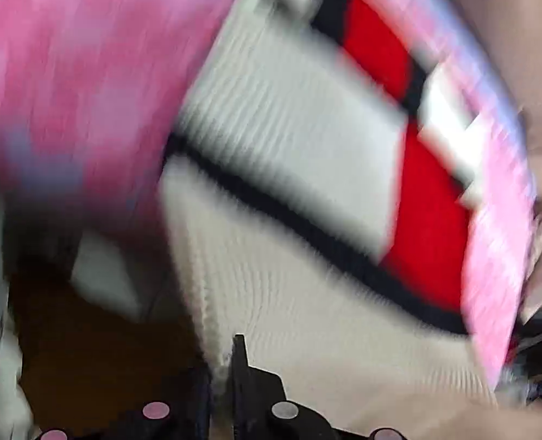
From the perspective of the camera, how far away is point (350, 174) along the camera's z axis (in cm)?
26.7

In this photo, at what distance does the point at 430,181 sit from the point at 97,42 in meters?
0.370

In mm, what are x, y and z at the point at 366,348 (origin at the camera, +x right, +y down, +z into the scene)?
(73, 91, 223)

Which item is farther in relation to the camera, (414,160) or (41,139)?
(414,160)

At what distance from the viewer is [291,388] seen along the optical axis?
0.565 feet

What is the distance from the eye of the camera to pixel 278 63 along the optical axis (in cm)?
23.9

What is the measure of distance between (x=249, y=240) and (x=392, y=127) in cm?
23.7

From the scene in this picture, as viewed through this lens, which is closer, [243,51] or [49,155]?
[49,155]

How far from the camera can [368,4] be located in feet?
1.177

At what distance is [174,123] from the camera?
0.184 meters

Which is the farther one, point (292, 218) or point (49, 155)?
point (292, 218)

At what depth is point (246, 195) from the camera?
0.636ft

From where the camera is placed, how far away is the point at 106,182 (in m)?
0.169

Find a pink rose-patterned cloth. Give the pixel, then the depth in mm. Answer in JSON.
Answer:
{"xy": [48, 59], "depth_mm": 144}

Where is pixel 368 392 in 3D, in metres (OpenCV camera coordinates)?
(0.074, 0.119, 0.208)

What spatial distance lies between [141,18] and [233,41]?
6.7cm

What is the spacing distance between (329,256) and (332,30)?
0.230 metres

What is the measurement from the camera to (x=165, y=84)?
186 mm

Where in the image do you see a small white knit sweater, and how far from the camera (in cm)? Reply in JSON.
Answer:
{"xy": [292, 140], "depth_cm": 23.1}
